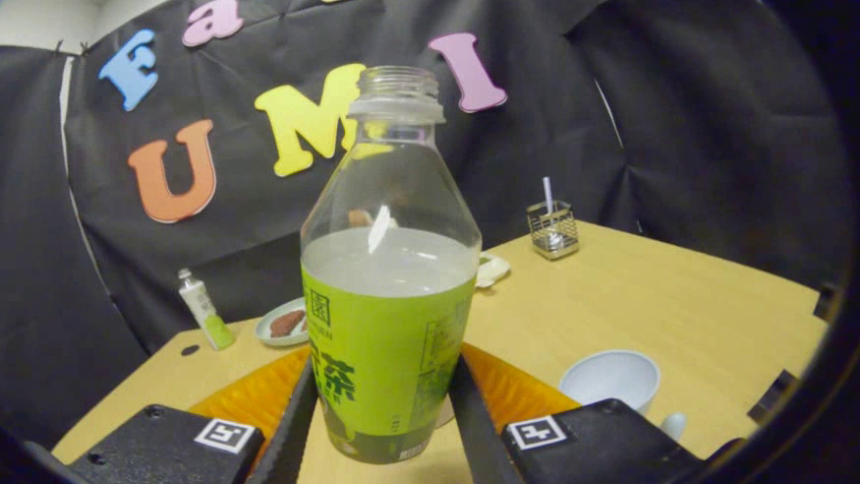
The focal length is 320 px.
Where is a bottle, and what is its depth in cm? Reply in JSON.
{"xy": [388, 235], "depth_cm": 9.3}
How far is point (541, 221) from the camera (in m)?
0.572
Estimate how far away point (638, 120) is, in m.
0.661
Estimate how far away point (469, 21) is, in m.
0.747
